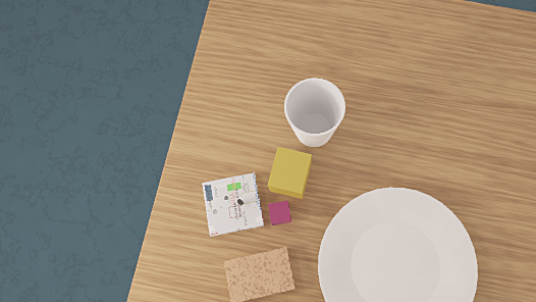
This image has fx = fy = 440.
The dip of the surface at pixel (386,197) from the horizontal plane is 23 degrees.
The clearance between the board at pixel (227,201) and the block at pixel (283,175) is 2.0 centimeters.
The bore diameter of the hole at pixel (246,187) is 1.4 centimeters.
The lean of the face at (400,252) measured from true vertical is 90 degrees.
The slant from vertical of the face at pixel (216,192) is 90 degrees.
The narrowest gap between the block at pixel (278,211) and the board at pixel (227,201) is 1.4 centimeters.
